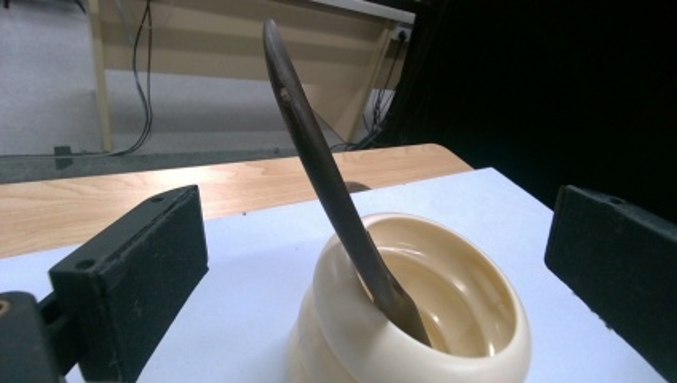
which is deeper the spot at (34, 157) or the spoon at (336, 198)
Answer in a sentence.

The spot at (34, 157) is farther.

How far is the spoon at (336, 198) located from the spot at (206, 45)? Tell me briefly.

About 140 centimetres, straight-line.

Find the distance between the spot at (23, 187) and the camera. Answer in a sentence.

Its depth is about 28 centimetres.

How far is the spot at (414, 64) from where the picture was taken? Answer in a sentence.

It's roughly 134 centimetres from the lens.

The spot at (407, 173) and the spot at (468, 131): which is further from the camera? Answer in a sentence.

The spot at (468, 131) is deeper.

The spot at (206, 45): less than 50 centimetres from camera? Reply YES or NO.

NO

